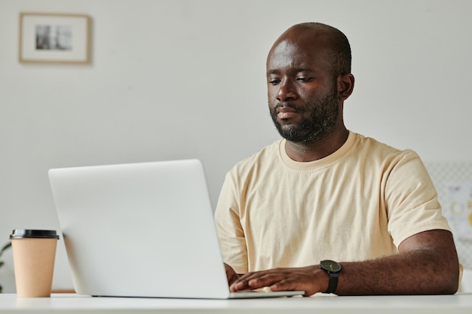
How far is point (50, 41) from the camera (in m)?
4.124
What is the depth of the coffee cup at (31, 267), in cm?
200.5
